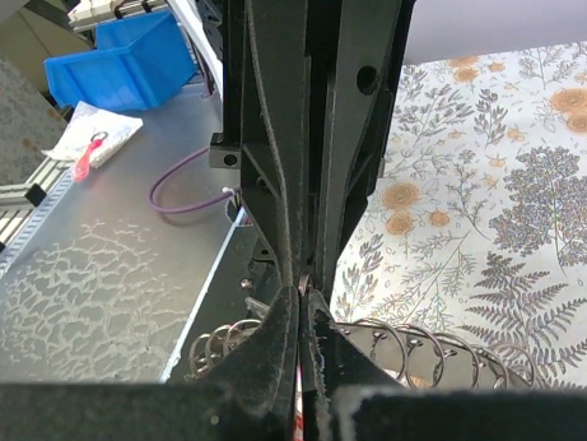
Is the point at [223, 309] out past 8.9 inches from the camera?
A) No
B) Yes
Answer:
B) Yes
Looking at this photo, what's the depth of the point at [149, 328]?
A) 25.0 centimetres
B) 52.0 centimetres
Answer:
B) 52.0 centimetres
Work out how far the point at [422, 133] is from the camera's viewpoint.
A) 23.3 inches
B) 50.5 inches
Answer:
A) 23.3 inches
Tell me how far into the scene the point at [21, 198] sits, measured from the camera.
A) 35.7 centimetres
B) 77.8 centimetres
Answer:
B) 77.8 centimetres
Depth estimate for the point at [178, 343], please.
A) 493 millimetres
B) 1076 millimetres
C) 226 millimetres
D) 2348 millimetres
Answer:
A) 493 millimetres
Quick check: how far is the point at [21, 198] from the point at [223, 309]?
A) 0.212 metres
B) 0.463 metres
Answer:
B) 0.463 metres
